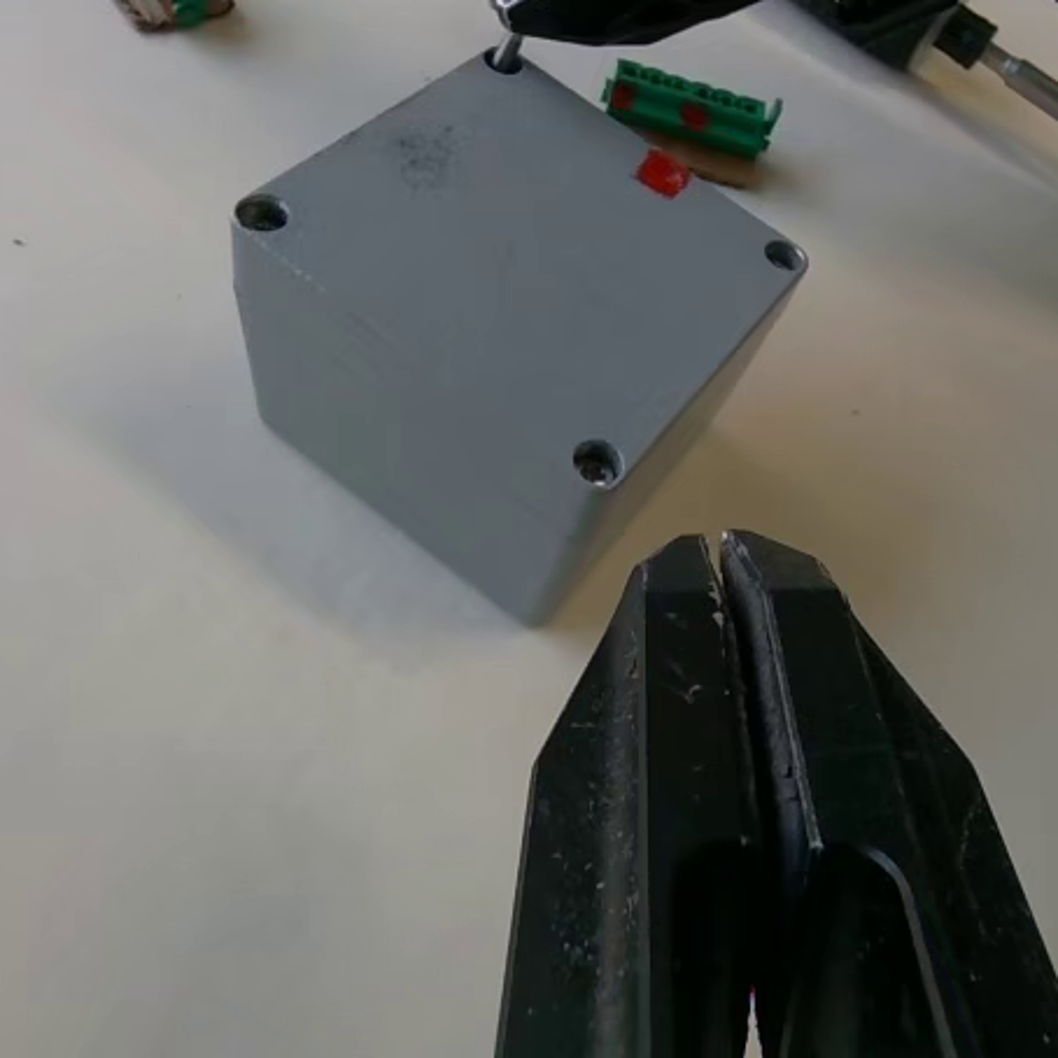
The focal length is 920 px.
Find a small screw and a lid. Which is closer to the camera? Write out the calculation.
Small screw: pixel (502, 47), depth ≈ 17.7 cm
Lid: pixel (506, 266), depth ≈ 15.3 cm
Compare the depths: 15.3 < 17.7
Closer to the camera: lid
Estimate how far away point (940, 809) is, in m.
0.063
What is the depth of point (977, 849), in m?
0.062
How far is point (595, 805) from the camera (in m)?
0.063
